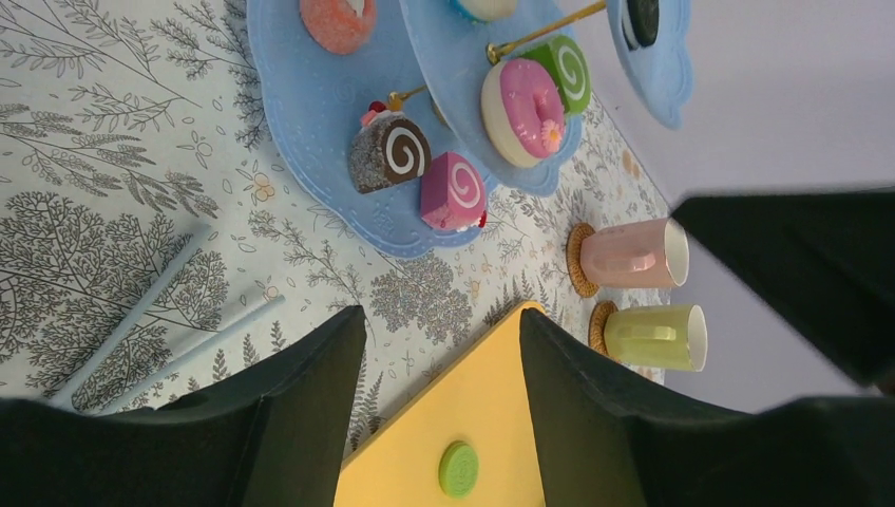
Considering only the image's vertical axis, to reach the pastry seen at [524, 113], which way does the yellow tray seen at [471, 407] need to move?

up

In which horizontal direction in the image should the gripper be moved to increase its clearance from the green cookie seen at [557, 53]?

left

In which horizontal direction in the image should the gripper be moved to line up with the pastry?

right

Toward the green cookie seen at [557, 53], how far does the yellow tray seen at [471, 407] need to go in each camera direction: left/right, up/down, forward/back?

right by 55 mm; up by 277 mm; back by 105 mm

